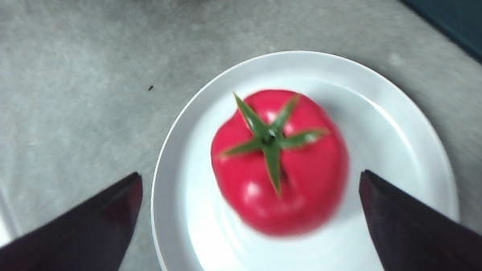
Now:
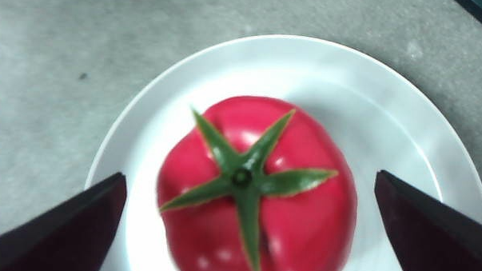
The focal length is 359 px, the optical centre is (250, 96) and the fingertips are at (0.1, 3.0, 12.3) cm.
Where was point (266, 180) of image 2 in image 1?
[284, 140]
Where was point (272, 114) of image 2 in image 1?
[287, 99]
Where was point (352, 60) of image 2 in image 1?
[347, 67]
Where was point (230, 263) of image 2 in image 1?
[261, 191]
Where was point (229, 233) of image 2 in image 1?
[261, 173]
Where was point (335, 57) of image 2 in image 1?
[335, 65]
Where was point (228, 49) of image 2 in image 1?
[257, 62]
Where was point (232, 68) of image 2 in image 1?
[260, 75]
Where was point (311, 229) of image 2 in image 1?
[314, 170]
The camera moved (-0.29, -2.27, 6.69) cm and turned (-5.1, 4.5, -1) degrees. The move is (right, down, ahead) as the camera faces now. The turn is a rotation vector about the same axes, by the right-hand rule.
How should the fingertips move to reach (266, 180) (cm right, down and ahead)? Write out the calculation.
Same point in image 1: (284, 140)
Lens distortion: small
Corrected for the turn = (284, 140) rotated by (5.1, -4.5, 1) degrees = (255, 108)
Parallax in y = 108 - 180 = -72 px
Pixels from centre = 108 - 96 = 12 px
Depth = (focal length × move down - pixels from centre × move ahead) / parallax = (359 × (-2.27) - 12 × 6.69) / (-72) = (-814.93 - 80.28) / (-72) = -895.21 / (-72) = 12.4 cm
Right of the camera = (x - centre x) × depth / focal length = (266 - 250) × 12.4 / 359 = 0.6 cm
Down from the camera = (y - centre y) × depth / focal length = (180 - 96) × 12.4 / 359 = 2.9 cm
From the fingertips = (right, down, depth) - fingertips = (0.6, 2.9, 12.4) - (0.1, 3.0, 12.3) = (0.5, -0.1, 0.1) cm
Between the fingers? yes
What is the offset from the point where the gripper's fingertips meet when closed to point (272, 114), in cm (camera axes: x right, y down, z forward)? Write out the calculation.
Same point in image 1: (287, 99)
Lens distortion: small
Corrected for the turn = (287, 99) rotated by (5.1, -4.5, 1) degrees = (259, 67)
Parallax in y = 67 - 114 = -47 px
Pixels from centre = 67 - 96 = -29 px
Depth = (focal length × move down - pixels from centre × move ahead) / parallax = (359 × (-2.27) - (-29) × 6.69) / (-47) = (-814.93 - (-194.01)) / (-47) = -620.92 / (-47) = 13.2 cm
Right of the camera = (x - centre x) × depth / focal length = (272 - 250) × 13.2 / 359 = 0.8 cm
Down from the camera = (y - centre y) × depth / focal length = (114 - 96) × 13.2 / 359 = 0.7 cm
From the fingertips = (right, down, depth) - fingertips = (0.8, 0.7, 13.2) - (0.1, 3.0, 12.3) = (0.7, -2.3, 0.9) cm
Between the fingers? no
